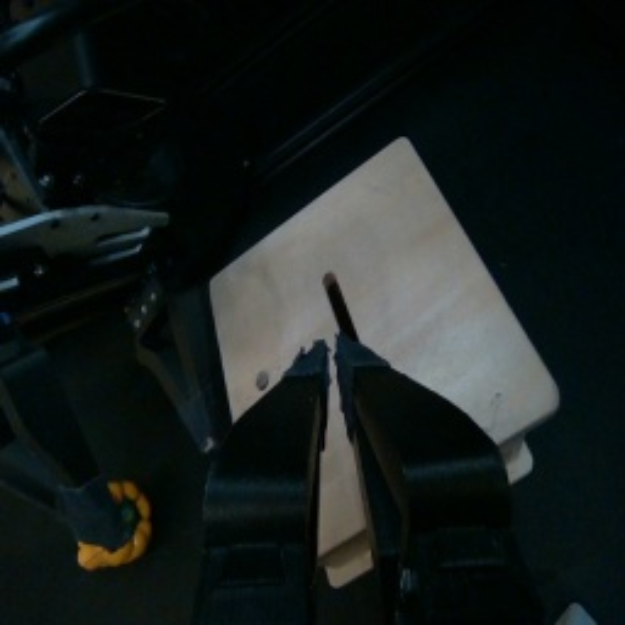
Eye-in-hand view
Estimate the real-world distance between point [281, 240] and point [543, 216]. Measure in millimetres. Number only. 217
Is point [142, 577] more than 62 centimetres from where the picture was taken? no
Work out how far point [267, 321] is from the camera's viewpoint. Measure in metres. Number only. 0.242
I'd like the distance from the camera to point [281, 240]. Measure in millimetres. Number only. 264
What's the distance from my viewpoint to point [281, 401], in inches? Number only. 3.8
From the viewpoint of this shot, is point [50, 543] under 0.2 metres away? no
